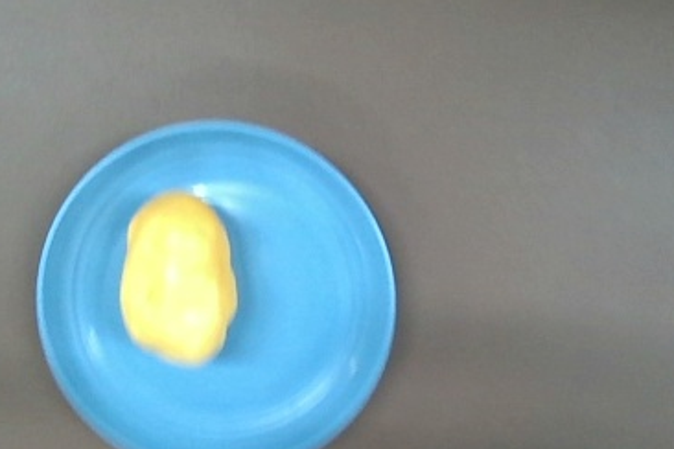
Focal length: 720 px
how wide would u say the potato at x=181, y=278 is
5.9 cm

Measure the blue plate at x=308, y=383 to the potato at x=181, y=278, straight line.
10.3 cm

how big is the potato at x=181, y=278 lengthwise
9.1 cm

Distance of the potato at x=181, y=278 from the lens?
36.5 cm

